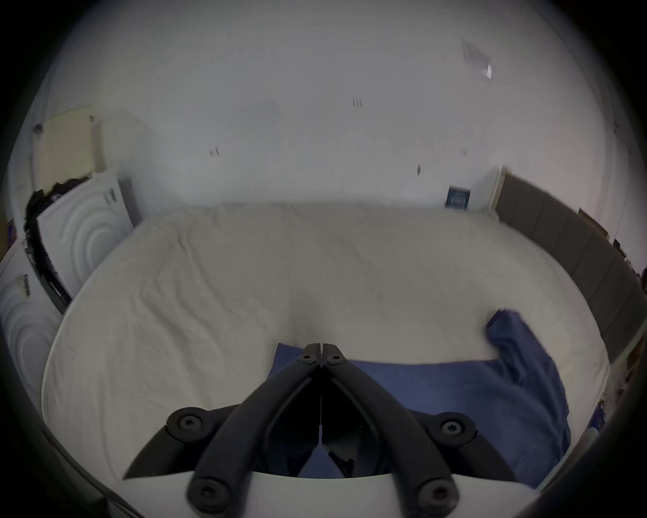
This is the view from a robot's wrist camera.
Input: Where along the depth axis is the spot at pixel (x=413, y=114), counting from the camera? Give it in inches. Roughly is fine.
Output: 25 in
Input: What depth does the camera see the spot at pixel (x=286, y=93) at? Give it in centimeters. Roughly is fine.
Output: 58 cm
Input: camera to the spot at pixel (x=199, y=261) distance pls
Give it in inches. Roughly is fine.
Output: 18 in
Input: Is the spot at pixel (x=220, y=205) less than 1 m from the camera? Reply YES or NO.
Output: YES
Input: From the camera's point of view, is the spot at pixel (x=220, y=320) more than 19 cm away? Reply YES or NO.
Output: YES
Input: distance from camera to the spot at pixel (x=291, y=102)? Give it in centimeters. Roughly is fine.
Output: 61 cm
